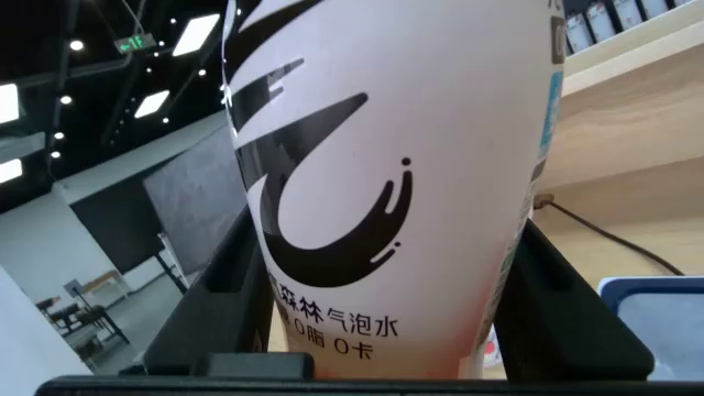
### the depth at the scanner at <650, 314> in centimeters? Answer in a sentence.
I'd say 23 centimetres.

### At what distance from the camera does the spot at <595, 100> appear in centimeters? Answer in a sentence.
It's about 48 centimetres away.

### At what distance from the camera does the spot at <22, 57> appear in centimeters? Answer in a sentence.
The spot at <22, 57> sits about 299 centimetres away.

### I need to know if the spot at <637, 56> is closer than 20 centimetres to the camera. (yes/no)
No.

### Quick one: depth of the spot at <72, 102> in centimeters? Answer in a sentence.
That's 371 centimetres.

